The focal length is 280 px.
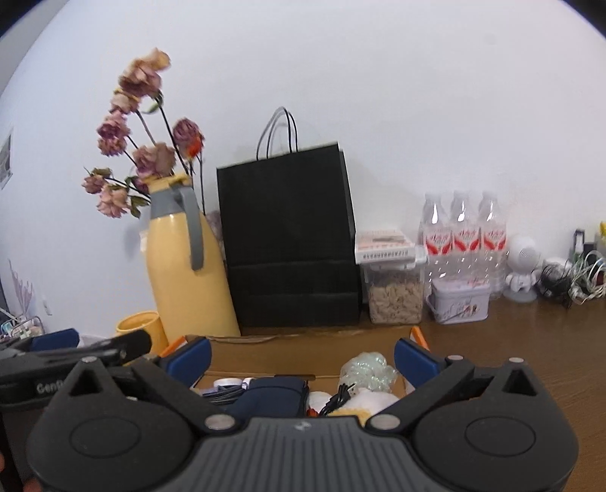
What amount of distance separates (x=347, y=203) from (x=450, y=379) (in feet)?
1.403

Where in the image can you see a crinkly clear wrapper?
[366,369]

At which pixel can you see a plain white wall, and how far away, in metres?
(379, 95), 0.489 metres

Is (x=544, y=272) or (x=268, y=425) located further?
(x=544, y=272)

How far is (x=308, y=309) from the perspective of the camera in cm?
53.2

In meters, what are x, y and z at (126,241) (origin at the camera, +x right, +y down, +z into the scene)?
(-0.561, -0.101, 0.759)

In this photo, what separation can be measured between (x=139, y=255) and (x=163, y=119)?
16.15 inches

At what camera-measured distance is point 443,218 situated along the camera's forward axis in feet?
1.668

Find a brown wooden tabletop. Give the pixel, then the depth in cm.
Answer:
[530, 341], 33.1 cm

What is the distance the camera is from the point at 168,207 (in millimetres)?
414

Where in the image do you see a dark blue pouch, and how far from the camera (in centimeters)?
[269, 397], 24.7 centimeters

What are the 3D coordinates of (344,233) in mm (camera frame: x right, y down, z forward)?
(70, -68, 474)

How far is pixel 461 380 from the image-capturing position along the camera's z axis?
70 mm

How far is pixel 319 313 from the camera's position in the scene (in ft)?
1.735

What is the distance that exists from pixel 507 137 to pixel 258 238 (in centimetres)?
58.3

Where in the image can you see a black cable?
[337, 399]

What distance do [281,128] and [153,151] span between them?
0.280 m

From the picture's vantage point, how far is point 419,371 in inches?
4.08

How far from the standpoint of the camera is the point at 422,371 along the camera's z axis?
10.1cm

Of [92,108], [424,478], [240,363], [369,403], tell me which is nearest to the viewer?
[424,478]

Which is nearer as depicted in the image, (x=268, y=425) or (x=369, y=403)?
(x=268, y=425)

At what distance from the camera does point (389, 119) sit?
1.642ft
